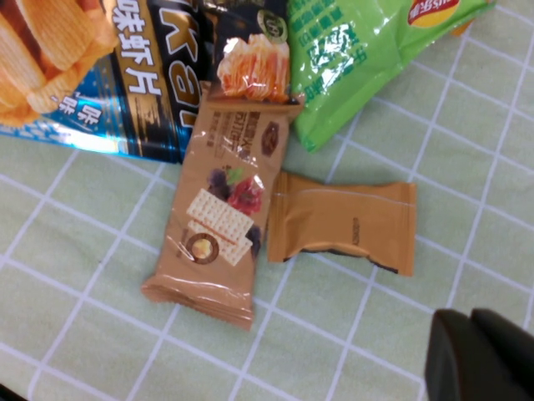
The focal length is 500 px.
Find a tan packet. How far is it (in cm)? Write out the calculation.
Location: (351, 220)
Edges: (269, 217), (415, 230)
Span in the image = √((415 - 269)² + (230 - 217)²) = 147 px
Physical span ≈ 8.4 cm
Depth = focal length × physical span / span in the image = 500 × 8.4 / 147 = 28.6 cm
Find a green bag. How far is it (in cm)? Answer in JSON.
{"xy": [351, 45], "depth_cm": 28.2}
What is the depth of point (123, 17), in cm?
28.1
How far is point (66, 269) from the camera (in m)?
0.270
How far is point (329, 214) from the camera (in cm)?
27.9
